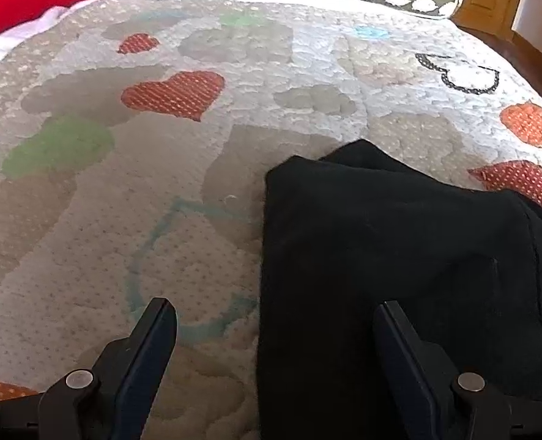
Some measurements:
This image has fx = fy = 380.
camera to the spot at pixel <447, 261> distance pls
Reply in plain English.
In this image, the depth of the spot at pixel <447, 261> is roughly 14.2 cm.
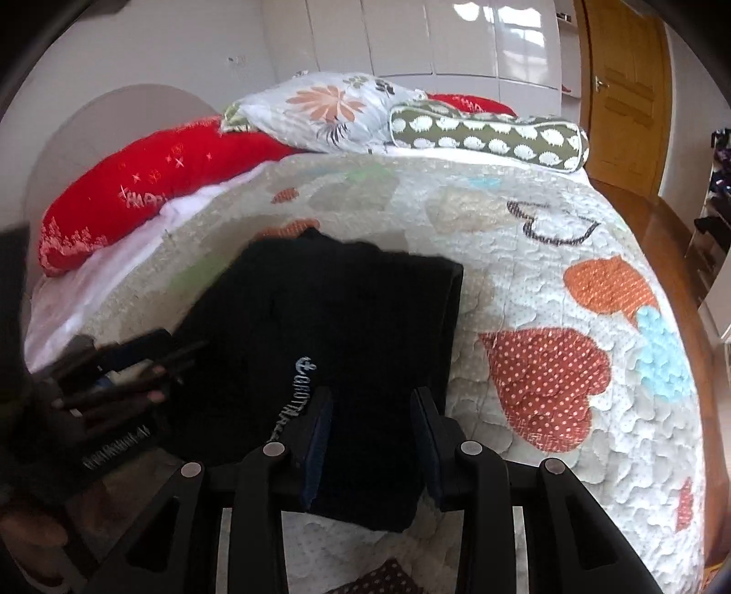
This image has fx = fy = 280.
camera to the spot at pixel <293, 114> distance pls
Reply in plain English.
In this image, the depth of the spot at pixel <293, 114> is roughly 48.1 cm.
